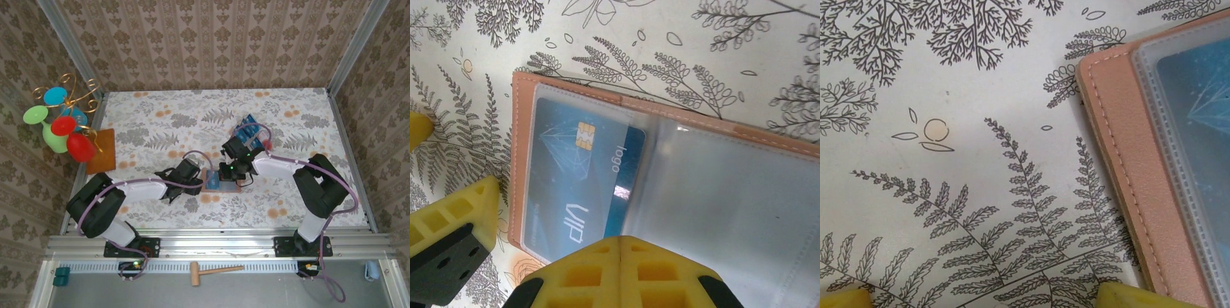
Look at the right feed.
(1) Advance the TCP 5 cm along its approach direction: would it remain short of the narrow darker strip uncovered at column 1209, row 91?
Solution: nope
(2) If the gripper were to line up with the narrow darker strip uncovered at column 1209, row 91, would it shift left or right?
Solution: right
